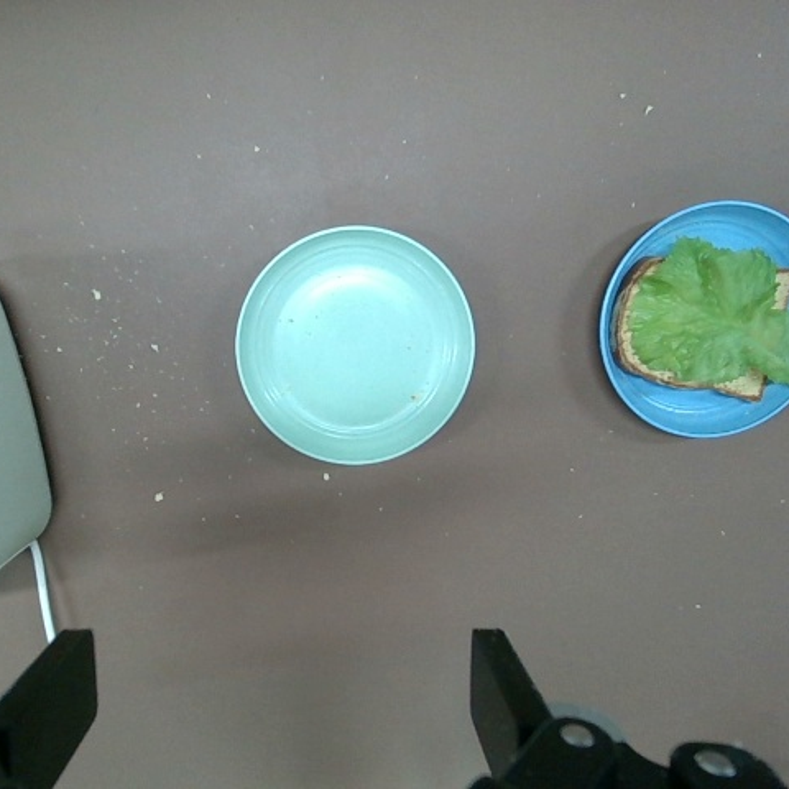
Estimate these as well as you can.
Give the horizontal offset in the image from the fingertips to the pale green plate located at (354, 346). Roughly is fine. If it isn't there, say "absent". Answer: The side offset from the fingertips to the pale green plate located at (354, 346) works out to 34 millimetres right.
